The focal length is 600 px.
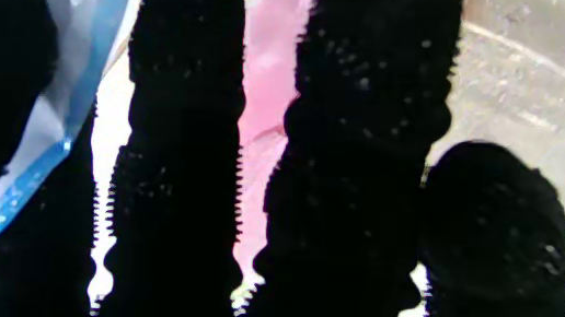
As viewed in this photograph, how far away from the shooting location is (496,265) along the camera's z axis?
0.335ft

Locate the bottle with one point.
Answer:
[271, 84]

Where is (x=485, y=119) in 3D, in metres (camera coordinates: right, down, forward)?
(0.082, -0.017, 0.284)

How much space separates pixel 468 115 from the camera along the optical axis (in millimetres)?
292

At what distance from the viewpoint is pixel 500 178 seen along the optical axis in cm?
10.1

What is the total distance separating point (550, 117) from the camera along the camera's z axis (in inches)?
8.99

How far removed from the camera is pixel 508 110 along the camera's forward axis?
0.252 metres

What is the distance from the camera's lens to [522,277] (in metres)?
0.103

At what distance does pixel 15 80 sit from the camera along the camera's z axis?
70 millimetres

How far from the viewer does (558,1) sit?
0.145 m
